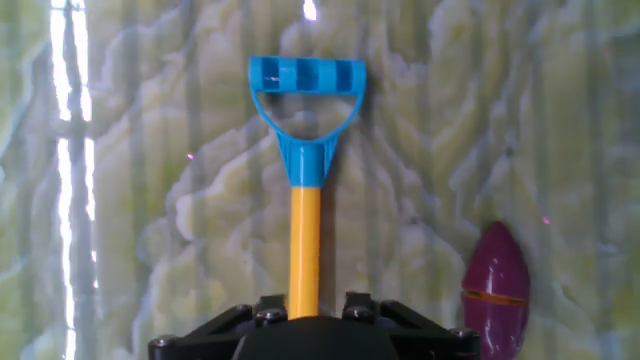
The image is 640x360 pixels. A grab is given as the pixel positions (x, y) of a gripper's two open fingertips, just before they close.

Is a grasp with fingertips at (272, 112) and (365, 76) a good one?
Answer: No

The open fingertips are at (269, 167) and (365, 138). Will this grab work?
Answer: Yes

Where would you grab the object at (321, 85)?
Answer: [[257, 169], [364, 153]]

